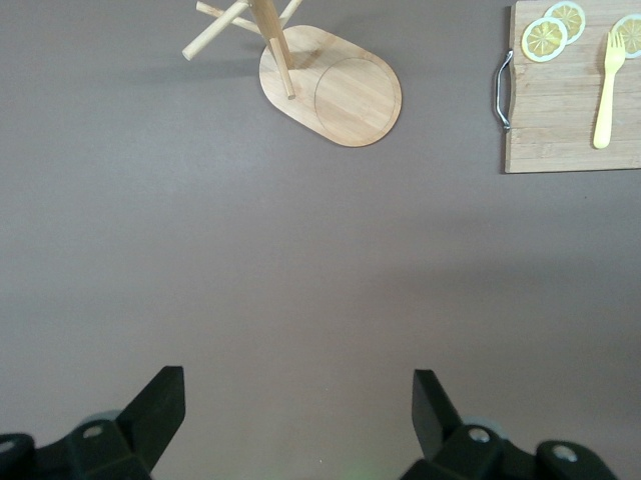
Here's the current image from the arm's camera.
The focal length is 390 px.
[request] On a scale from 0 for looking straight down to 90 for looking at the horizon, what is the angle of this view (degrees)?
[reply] 9 degrees.
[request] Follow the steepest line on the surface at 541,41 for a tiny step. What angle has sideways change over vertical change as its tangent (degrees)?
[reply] 85 degrees.
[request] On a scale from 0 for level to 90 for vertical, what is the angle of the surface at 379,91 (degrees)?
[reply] 1 degree.
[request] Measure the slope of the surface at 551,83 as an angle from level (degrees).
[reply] 0 degrees.
